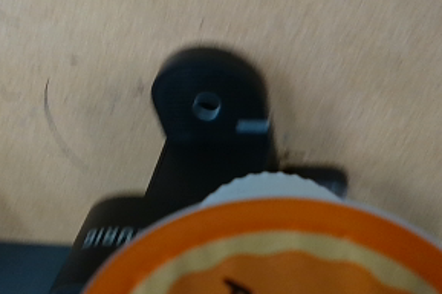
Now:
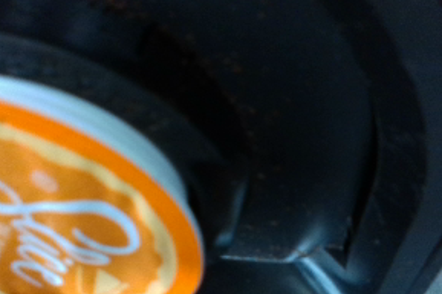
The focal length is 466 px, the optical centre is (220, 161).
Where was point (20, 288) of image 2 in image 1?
out of view
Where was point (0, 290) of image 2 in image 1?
out of view
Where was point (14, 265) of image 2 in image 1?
out of view
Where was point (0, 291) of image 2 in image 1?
out of view
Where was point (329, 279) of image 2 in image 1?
out of view
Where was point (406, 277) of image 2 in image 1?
out of view
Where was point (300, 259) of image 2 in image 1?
out of view
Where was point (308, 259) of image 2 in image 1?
out of view
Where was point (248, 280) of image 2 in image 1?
out of view
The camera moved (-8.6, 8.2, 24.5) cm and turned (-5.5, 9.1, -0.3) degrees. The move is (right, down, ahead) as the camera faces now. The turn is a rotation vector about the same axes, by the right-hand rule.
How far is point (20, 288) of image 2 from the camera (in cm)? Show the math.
In image 1: out of view, so can't triangulate
Depth by eye ≈ 7.4 cm
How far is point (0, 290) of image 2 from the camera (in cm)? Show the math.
In image 1: out of view, so can't triangulate
Depth by eye ≈ 7.5 cm
